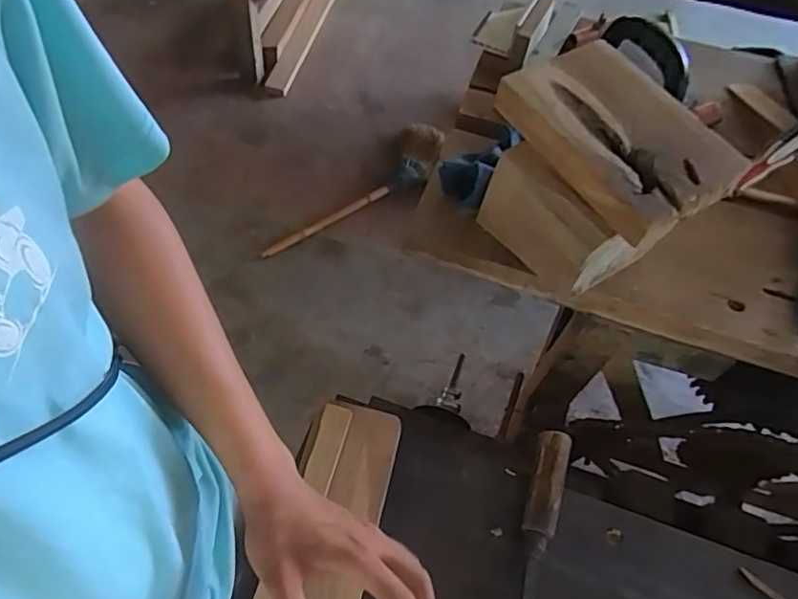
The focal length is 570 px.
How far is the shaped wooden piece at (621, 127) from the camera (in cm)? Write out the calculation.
Edges: (541, 62), (694, 215)
Real span ≈ 20.8 cm
Span in pixels = √((694 − 541)² + (215 − 62)²) = 216 px
Depth = focal length × real span / span in pixels = 570 × 20.8 / 216 = 54.9 cm
